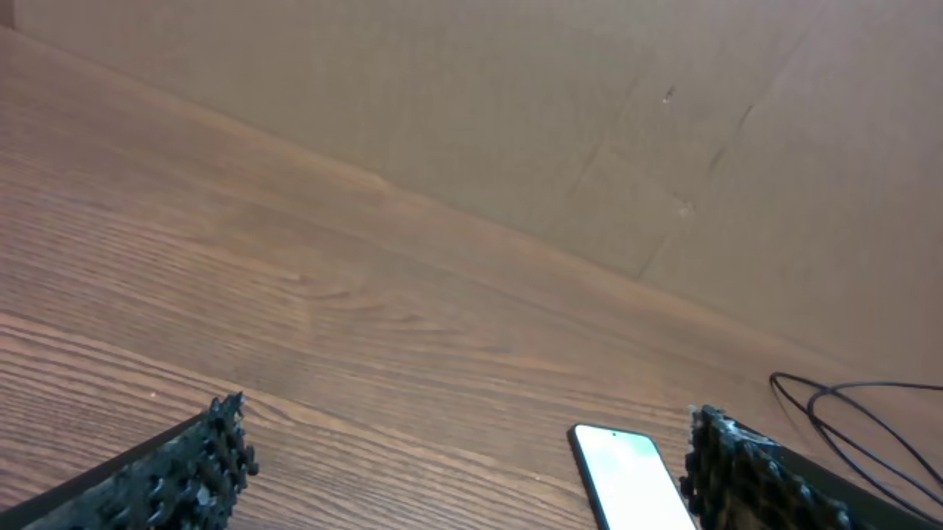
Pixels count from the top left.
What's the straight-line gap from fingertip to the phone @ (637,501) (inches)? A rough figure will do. 11 inches.
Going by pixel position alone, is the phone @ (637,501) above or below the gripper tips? Below.
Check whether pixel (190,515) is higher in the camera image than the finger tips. No.
